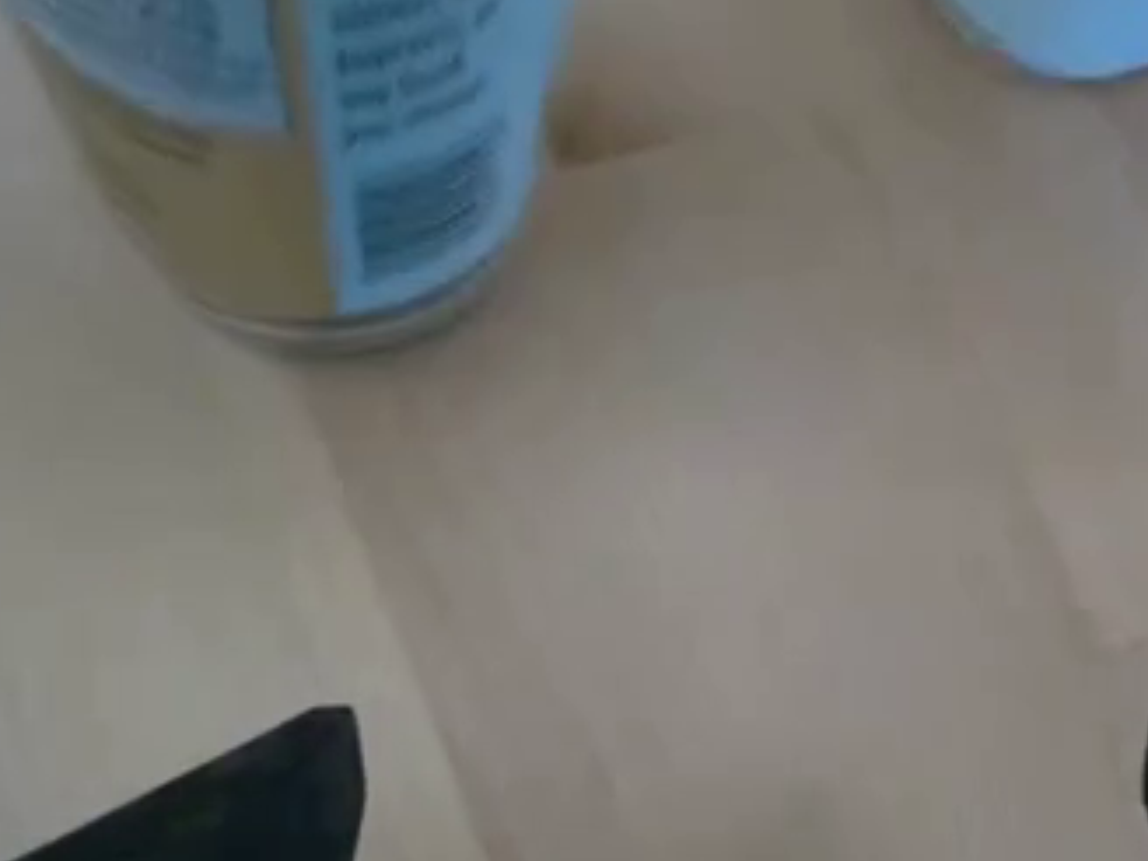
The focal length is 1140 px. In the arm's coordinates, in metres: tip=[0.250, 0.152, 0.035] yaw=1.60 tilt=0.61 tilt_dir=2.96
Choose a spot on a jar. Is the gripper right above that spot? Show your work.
Jar: at (292, 113)
Where the gripper would land: (701, 787)
Offset right in the image: about -0.047 m
Offset up in the image: about 0.059 m
Image right, in the arm's axes = (cos(yaw), sin(yaw)) = (cos(1.60), sin(1.60)) = (-0.029, 1.000)
Image up, in the arm's axes = (-sin(yaw), cos(yaw)) = (-1.000, -0.029)
Move = offset right * image right + offset up * image up = -0.047 * (-0.029, 1.000) + 0.059 * (-1.000, -0.029) = (-0.058, -0.049) m
Goal = tip + move = (0.250, 0.152) + (-0.058, -0.049) = (0.192, 0.103) m
Length of the move = sqrt((-0.058)^2 + (-0.049)^2) = 0.076 m
Lined up (within 0.02 m)? 0.076 >= 0.02, so no
